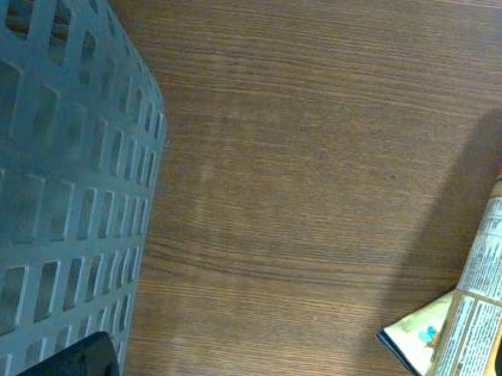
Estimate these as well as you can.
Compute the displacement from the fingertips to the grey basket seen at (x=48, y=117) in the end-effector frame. Left by 11 cm, up by 4 cm, forward by 10 cm.
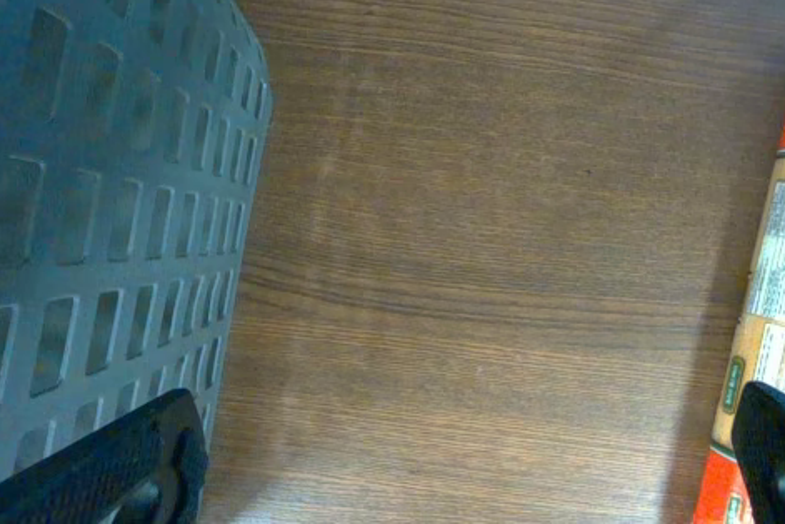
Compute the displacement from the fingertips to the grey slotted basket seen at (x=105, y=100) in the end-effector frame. Left by 12 cm, up by 3 cm, forward by 11 cm.
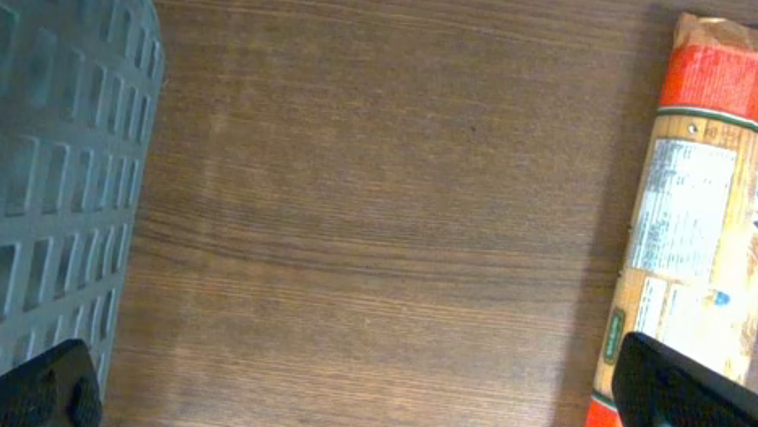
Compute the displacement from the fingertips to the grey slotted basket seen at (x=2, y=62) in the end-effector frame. Left by 12 cm, up by 3 cm, forward by 11 cm.
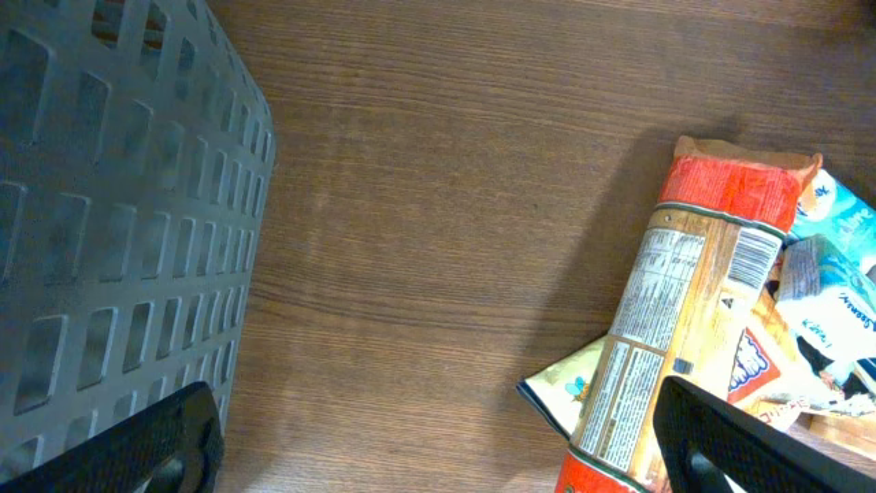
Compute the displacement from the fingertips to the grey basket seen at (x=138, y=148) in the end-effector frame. Left by 11 cm, up by 3 cm, forward by 9 cm.
